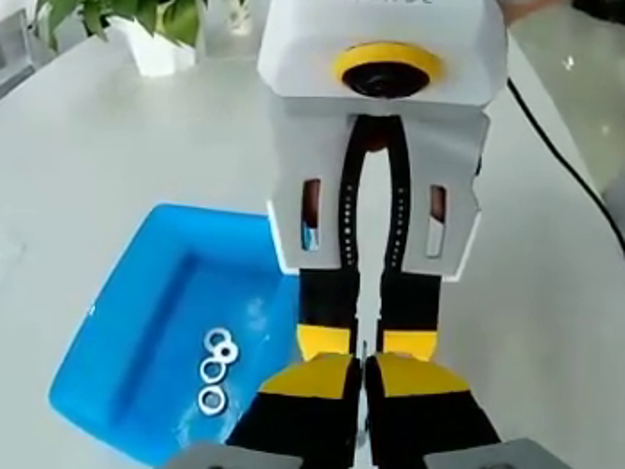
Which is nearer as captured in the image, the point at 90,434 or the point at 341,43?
the point at 341,43

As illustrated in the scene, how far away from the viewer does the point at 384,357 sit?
0.367 ft

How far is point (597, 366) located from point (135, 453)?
0.278 m

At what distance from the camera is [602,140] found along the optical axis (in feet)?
5.044

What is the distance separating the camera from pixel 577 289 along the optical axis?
0.234 meters

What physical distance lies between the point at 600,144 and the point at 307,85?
210.9 centimetres

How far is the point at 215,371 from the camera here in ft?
0.747

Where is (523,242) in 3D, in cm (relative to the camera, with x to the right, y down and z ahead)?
(16.9, 1.1, 27.2)

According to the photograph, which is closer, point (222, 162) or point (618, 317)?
point (618, 317)

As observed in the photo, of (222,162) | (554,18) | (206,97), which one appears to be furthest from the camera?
(554,18)

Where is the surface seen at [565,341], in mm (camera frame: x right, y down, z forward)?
(168, 80, 210)

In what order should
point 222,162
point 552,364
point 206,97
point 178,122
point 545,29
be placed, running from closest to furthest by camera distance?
point 552,364 < point 222,162 < point 178,122 < point 206,97 < point 545,29

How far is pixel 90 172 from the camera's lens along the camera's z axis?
399 millimetres

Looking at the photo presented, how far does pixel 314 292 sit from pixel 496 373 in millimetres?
146

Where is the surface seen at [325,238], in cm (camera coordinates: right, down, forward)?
(0.5, 0.2, 14.1)

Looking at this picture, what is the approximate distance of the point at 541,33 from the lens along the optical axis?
2.696 metres

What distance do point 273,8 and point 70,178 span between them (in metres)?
0.429

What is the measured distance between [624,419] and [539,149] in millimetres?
295

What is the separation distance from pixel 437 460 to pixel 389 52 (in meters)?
0.085

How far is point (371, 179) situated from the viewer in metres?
0.342

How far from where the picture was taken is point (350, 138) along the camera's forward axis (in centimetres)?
13.8

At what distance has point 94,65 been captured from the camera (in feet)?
2.304

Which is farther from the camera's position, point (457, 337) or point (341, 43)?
point (457, 337)
